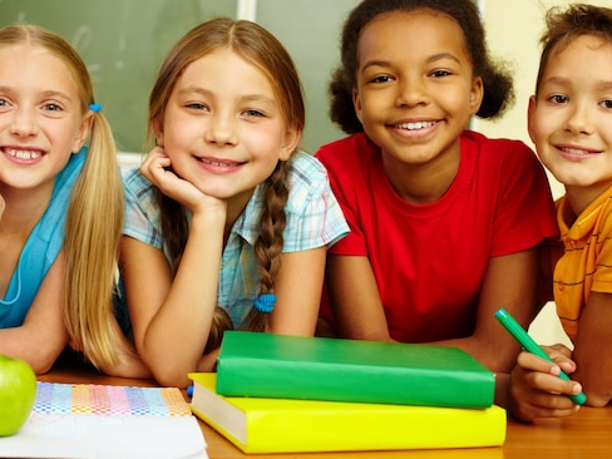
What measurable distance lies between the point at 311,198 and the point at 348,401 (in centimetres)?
60

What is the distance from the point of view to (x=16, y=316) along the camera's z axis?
1.45 m

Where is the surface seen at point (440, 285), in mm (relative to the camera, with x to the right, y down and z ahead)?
(255, 106, 1666)

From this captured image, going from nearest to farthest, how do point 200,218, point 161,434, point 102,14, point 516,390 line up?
point 161,434 → point 516,390 → point 200,218 → point 102,14

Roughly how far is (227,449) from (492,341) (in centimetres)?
79

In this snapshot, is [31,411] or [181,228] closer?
[31,411]

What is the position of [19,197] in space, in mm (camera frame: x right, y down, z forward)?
(-474, -53, 1439)

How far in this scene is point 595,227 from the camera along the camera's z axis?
135 centimetres

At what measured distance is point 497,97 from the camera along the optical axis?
1.85 meters

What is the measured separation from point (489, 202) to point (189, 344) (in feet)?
2.23

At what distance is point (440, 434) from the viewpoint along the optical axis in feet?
3.00

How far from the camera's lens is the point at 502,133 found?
10.5 feet

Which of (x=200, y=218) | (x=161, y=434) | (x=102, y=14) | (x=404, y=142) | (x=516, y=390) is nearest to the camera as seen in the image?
(x=161, y=434)

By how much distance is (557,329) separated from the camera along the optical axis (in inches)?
130

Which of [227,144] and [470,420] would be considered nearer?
[470,420]

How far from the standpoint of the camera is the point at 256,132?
138cm

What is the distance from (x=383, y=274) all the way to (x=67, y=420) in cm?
88

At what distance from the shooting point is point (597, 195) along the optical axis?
4.64 feet

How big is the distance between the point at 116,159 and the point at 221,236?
0.25 meters

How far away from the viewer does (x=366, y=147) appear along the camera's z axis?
1.76 m

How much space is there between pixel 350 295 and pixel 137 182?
0.43 metres

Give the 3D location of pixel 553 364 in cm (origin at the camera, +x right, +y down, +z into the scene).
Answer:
(30, 17, 108)
